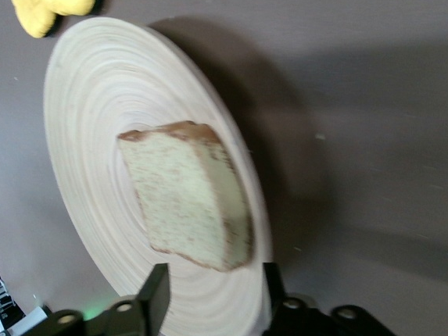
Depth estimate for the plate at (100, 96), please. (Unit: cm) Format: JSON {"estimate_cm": 29.4}
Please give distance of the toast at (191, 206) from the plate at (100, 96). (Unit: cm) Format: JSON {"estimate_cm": 15.4}
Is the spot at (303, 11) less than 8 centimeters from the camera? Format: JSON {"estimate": false}
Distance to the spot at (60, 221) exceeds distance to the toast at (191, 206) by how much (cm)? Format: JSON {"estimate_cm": 35.0}
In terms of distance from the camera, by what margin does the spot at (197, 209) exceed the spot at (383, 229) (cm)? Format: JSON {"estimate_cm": 3.6}
